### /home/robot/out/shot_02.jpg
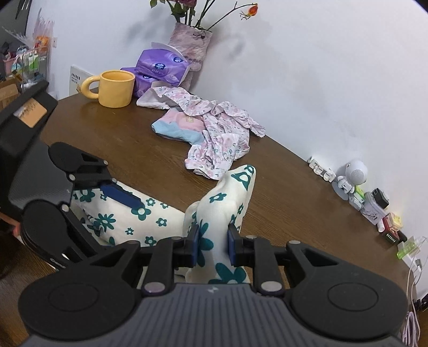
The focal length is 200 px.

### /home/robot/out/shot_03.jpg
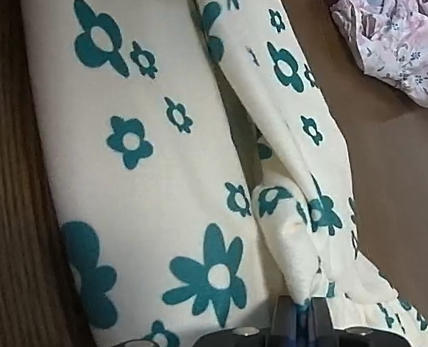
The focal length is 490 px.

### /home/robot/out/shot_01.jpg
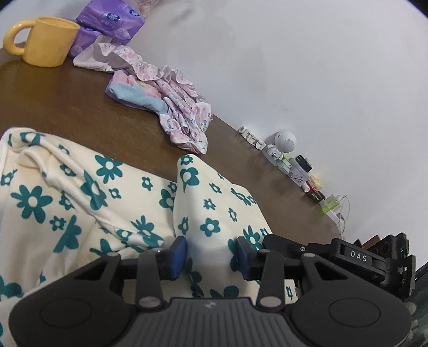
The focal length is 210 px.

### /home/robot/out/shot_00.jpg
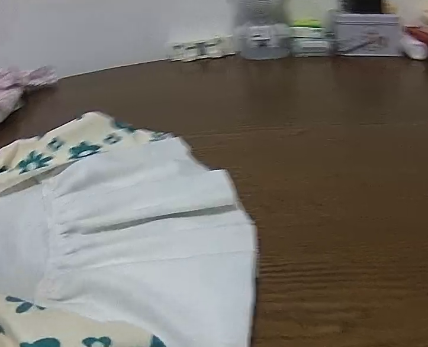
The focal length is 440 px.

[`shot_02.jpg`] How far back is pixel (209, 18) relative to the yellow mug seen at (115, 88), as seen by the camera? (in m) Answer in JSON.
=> {"answer_m": 0.111}
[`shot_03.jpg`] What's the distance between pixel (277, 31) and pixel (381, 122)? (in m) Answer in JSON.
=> {"answer_m": 0.180}
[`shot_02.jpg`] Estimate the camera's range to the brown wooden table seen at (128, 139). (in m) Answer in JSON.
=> {"answer_m": 0.385}
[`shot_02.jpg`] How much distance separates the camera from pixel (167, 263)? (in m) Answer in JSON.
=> {"answer_m": 0.073}
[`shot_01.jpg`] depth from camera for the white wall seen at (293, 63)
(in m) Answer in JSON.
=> {"answer_m": 0.595}
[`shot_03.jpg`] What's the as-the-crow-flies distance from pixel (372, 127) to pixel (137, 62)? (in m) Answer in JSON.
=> {"answer_m": 0.242}
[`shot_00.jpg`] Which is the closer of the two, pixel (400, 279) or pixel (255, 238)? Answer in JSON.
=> {"answer": "pixel (400, 279)"}
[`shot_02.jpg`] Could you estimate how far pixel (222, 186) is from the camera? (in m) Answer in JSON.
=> {"answer_m": 0.173}
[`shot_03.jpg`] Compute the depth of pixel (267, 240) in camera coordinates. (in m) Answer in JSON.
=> {"answer_m": 0.165}
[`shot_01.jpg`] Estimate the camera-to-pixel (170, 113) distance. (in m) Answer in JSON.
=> {"answer_m": 0.370}
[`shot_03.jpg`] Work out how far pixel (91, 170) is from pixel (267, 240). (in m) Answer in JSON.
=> {"answer_m": 0.067}
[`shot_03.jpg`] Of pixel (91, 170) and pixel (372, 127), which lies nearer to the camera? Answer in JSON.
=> {"answer": "pixel (91, 170)"}
